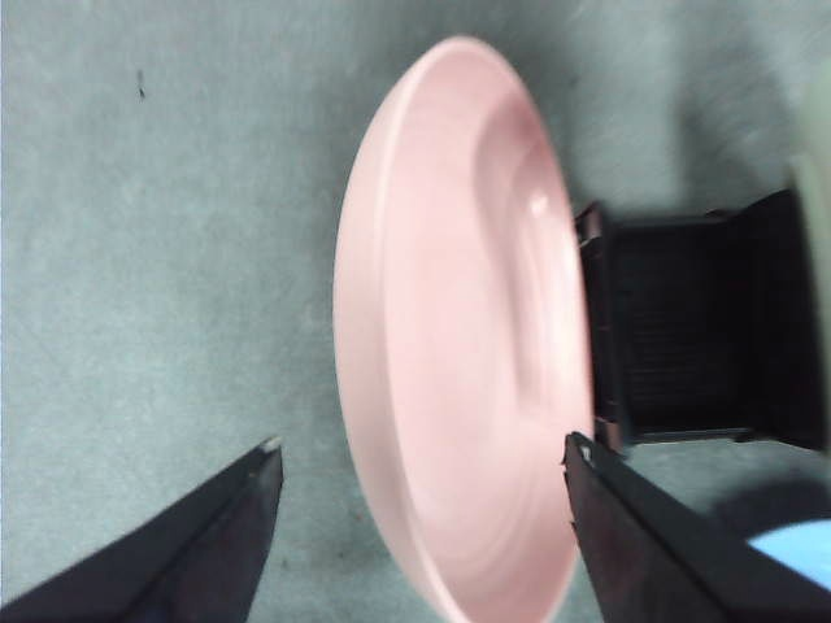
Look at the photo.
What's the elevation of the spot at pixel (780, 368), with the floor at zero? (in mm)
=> ~45 mm
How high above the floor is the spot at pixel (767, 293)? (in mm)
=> ~38 mm
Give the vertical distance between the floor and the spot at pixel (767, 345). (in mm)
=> ~33 mm
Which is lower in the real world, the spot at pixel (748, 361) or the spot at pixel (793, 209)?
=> the spot at pixel (748, 361)
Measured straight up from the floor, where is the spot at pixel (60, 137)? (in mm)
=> ~0 mm
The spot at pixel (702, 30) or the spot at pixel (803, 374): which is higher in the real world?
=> the spot at pixel (803, 374)
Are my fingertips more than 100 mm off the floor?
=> yes
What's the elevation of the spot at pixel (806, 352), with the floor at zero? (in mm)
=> ~71 mm
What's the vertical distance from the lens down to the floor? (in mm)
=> ~312 mm
